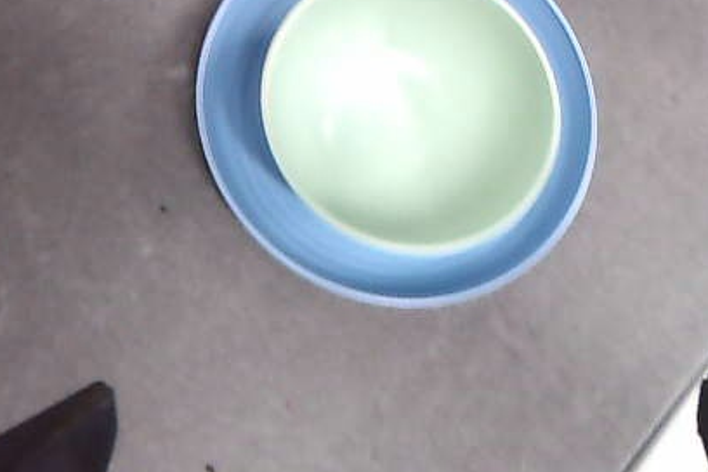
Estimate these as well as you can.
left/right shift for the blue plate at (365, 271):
left: 0.02 meters
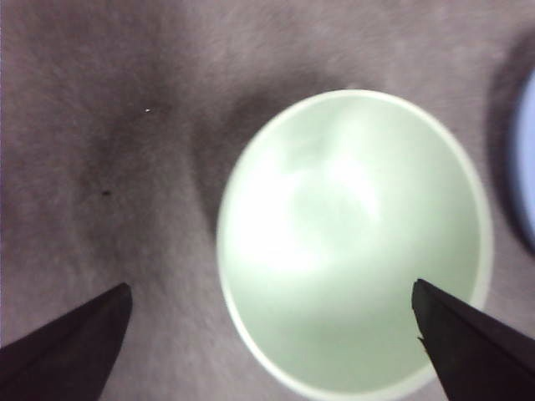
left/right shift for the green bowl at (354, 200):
right: 0.05 meters
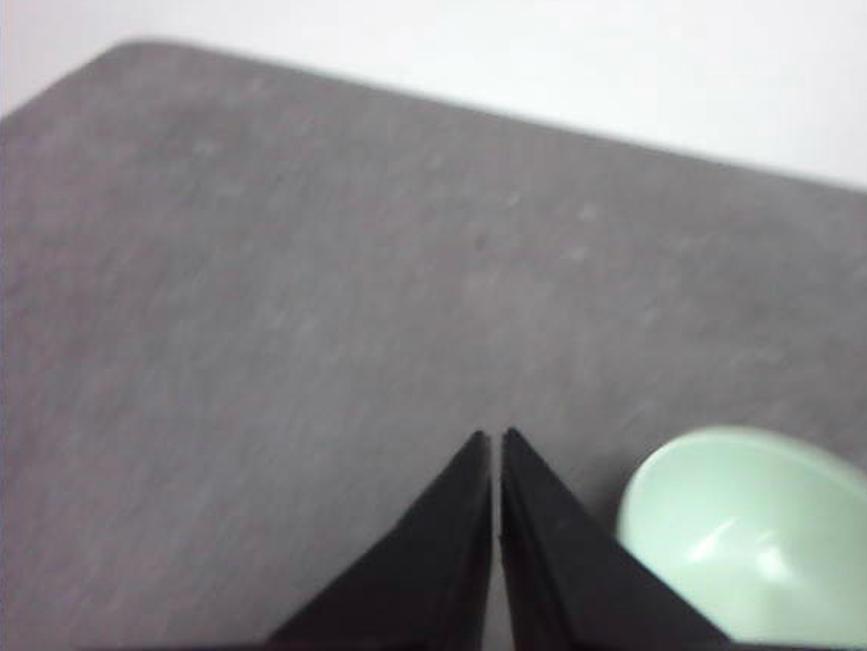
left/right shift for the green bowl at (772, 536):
right: 0.12 meters
